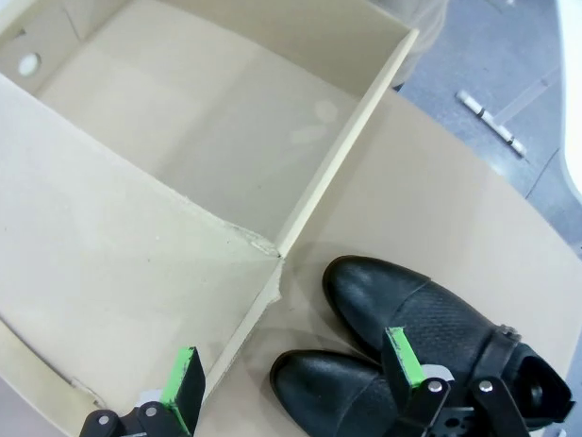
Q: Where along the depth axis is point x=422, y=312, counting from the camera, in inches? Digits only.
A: 9.9
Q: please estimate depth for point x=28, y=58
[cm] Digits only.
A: 24.5
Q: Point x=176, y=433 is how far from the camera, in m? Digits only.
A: 0.078
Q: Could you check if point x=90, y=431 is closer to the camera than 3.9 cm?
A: No
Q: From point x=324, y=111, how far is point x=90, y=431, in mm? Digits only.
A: 326
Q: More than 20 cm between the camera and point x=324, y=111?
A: Yes
